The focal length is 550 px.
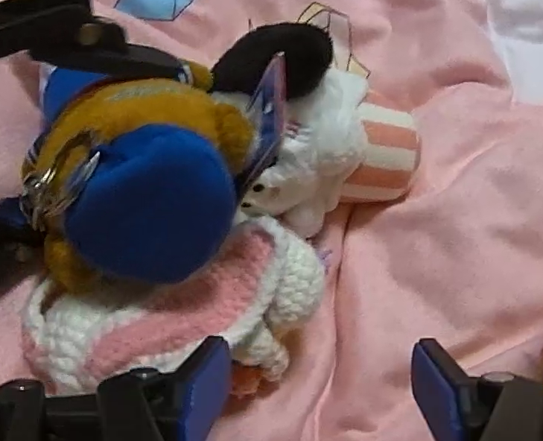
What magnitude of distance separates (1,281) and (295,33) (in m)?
0.149

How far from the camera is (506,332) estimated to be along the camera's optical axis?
24.1 cm

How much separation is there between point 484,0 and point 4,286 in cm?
33.5

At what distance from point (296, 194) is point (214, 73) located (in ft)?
0.203

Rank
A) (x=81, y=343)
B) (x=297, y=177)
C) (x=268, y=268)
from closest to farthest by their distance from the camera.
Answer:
(x=81, y=343) < (x=268, y=268) < (x=297, y=177)

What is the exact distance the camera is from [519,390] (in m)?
0.092

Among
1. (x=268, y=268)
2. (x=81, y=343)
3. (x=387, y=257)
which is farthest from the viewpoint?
(x=387, y=257)

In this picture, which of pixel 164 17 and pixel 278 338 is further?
pixel 164 17

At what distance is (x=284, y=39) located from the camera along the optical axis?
217 millimetres

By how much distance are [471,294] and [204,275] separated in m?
0.128

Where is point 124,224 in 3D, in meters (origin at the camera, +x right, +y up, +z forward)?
(-0.043, -0.001, 0.161)

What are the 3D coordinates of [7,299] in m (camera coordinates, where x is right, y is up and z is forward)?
(-0.101, -0.030, 0.195)

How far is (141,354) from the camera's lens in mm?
173

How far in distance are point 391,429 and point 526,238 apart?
11.1 cm

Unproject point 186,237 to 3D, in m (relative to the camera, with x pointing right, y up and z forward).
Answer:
(-0.026, -0.005, 0.172)

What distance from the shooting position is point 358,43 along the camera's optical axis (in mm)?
338

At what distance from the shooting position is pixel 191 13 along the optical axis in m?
0.291

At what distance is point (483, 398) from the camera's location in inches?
3.83

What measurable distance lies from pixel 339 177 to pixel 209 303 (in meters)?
0.088

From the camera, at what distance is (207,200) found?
169 mm

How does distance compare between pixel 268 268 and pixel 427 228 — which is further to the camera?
pixel 427 228

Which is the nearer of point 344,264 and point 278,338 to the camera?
point 278,338

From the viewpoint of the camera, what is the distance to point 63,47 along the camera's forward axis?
16.2cm
